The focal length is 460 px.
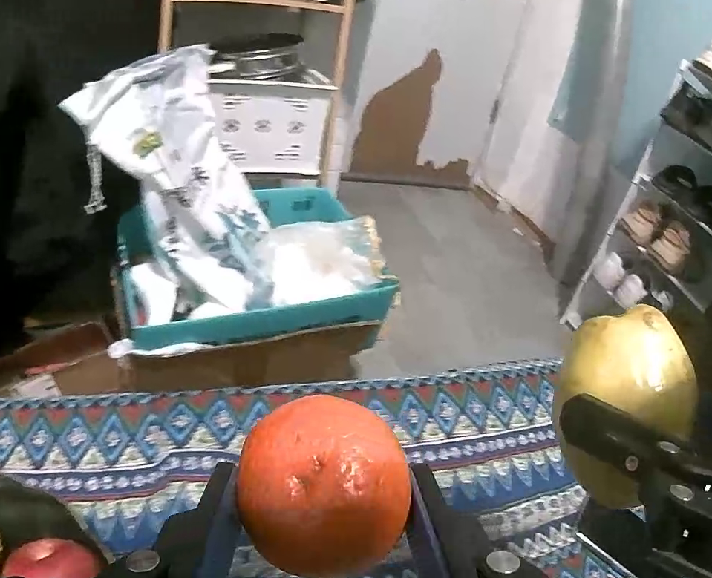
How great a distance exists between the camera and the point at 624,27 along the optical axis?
112.2 cm

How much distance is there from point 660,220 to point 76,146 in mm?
1238

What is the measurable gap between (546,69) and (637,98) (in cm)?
45.7

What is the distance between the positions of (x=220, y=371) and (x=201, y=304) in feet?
0.298

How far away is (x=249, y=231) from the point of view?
619 mm

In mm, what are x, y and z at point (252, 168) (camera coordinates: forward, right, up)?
(742, -172, 209)

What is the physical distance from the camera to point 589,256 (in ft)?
4.677

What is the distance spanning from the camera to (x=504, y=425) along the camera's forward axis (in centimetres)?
44.3

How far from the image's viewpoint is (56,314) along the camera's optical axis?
724 millimetres

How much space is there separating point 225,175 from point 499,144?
1.498m

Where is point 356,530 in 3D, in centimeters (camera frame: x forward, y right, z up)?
(8.9, 0.1, -5.2)

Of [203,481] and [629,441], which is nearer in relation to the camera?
[629,441]

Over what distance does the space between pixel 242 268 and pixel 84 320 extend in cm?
37.1

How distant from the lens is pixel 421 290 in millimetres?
1280

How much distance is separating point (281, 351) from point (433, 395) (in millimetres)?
226

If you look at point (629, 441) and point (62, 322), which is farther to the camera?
point (62, 322)

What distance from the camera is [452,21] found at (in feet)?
4.796

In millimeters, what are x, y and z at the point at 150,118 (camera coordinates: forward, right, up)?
(459, -228, 203)

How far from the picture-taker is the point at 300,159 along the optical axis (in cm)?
76.4

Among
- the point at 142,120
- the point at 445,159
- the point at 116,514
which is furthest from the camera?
the point at 445,159

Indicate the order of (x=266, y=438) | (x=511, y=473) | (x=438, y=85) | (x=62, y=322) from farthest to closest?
(x=438, y=85), (x=62, y=322), (x=511, y=473), (x=266, y=438)

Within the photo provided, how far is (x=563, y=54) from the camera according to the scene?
1.455 meters

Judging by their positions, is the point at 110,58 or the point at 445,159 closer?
the point at 110,58
